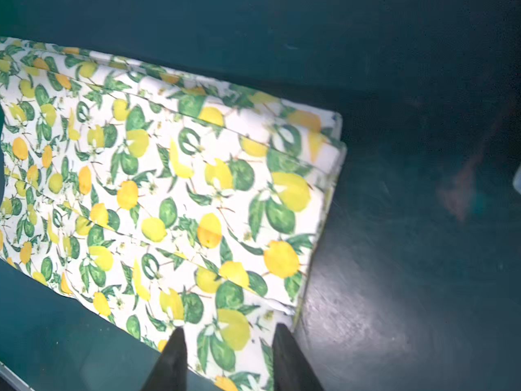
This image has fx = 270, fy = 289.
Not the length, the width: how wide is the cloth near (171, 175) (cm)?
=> Probably around 20.4 cm.
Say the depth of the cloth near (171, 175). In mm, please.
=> Looks like 194 mm.
